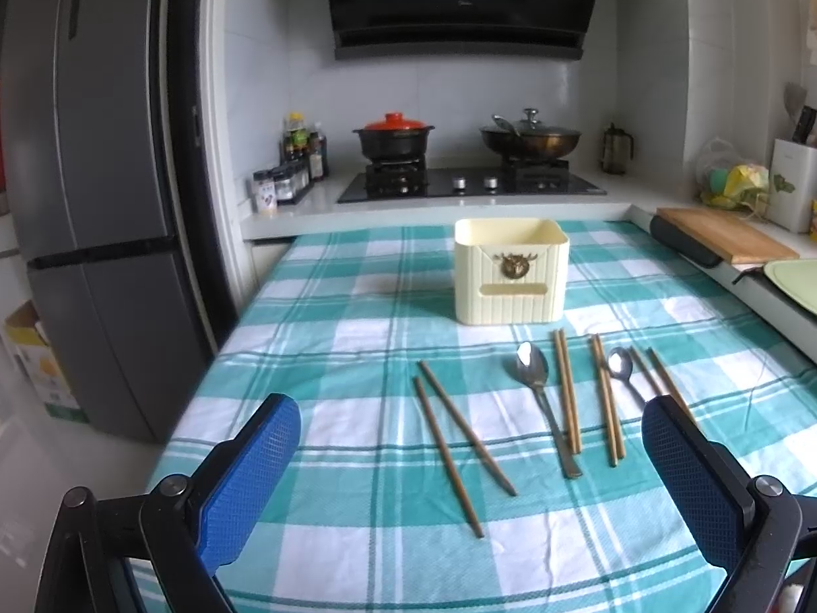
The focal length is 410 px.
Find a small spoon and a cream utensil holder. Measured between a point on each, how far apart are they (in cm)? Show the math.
Small spoon: at (621, 364), depth ≈ 48.1 cm
Cream utensil holder: at (511, 263), depth ≈ 55.6 cm
Offset across the image ≈ 18.6 cm
Depth offset = 55.6 - 48.1 = 7.5 cm
Distance = sqrt(offset across the image^2 + depth offset^2) = sqrt(18.6^2 + 7.5^2) = 20.1 cm
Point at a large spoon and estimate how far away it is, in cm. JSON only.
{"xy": [532, 370], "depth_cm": 47.7}
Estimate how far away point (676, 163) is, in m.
1.127
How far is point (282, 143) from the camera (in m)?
1.248
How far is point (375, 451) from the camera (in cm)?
37.8
